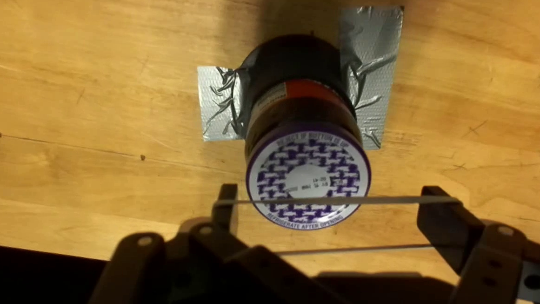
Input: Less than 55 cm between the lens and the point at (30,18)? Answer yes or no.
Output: Yes
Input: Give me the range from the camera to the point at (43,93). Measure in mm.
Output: 297 mm
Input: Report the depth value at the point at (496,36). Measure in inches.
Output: 10.6 in
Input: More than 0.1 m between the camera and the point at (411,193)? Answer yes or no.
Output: Yes
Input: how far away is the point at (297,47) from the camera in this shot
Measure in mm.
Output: 256 mm
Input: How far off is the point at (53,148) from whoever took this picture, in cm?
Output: 32.4 cm
